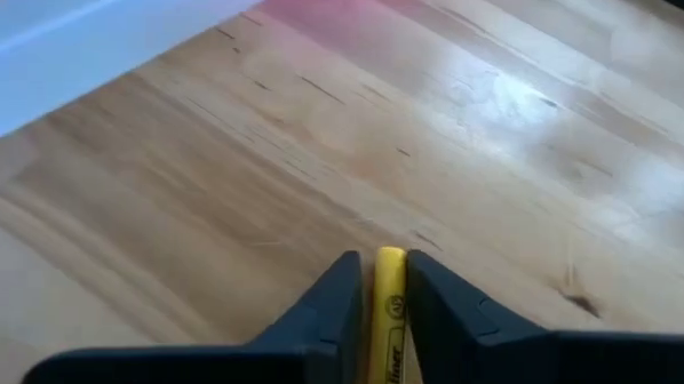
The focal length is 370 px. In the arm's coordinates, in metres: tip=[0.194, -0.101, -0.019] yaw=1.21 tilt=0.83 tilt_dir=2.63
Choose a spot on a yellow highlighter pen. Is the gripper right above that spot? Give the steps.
Yellow highlighter pen: at (383, 328)
Where the gripper would land: (381, 265)
Gap right in the picture ≈ -0.001 m
Gap up in the picture ≈ -0.019 m
Picture right, in the arm's axes = (cos(yaw), sin(yaw)) = (cos(1.21), sin(1.21)) = (0.353, 0.936)
Picture up, in the arm's axes = (-sin(yaw), cos(yaw)) = (-0.936, 0.353)
Move = gap right * picture right + gap up * picture up = -0.001 * (0.353, 0.936) + (-0.019) * (-0.936, 0.353) = (0.017, -0.008) m
New position = tip + move = (0.194, -0.101) + (0.017, -0.008) = (0.211, -0.109) m
Length of the move = sqrt(0.017^2 + (-0.008)^2) = 0.019 m
Lined up (within 0.02 m)? 0.019 < 0.02, so yes
